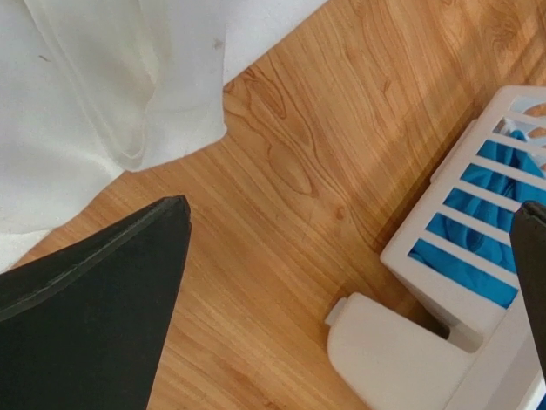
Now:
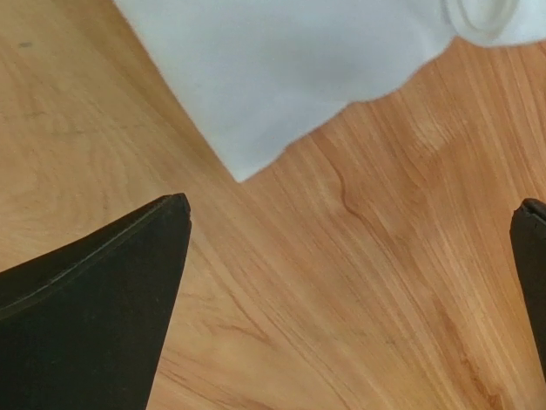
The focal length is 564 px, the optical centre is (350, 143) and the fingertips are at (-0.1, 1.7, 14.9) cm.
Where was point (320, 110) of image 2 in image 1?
[23, 240]
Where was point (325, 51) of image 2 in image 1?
[1, 198]
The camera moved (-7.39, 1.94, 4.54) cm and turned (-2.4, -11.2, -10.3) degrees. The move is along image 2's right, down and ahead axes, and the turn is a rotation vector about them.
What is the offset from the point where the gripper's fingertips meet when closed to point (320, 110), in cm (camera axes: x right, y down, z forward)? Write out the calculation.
Match in image 1: (23, 240)
Lens distortion: small
With the camera's turn undone = (23, 240) rotated by (2.4, 11.2, 10.3) degrees = (149, 163)
Parallax in x = 149 − 320 = -171 px
Pixels from centre = 149 − 350 = -201 px
Depth = (focal length × move right − pixels from centre × move ahead) / parallax = (564 × (-7.39) − (-201) × 4.54) / (-171) = (-4167.96 − (-912.54)) / (-171) = -3255.42 / (-171) = 19.0 cm
Right of the camera = (x − centre x) × depth / focal length = (320 − 350) × 19.0 / 564 = -1.0 cm
Down from the camera = (y − centre y) × depth / focal length = (110 − 143) × 19.0 / 564 = -1.1 cm
From the fingertips = (right, down, depth) − fingertips = (-1.0, -1.1, 19.0) − (-0.1, 1.7, 14.9) = (-0.9, -2.8, 4.1) cm
If I closed now, would that point be between the fingertips? no
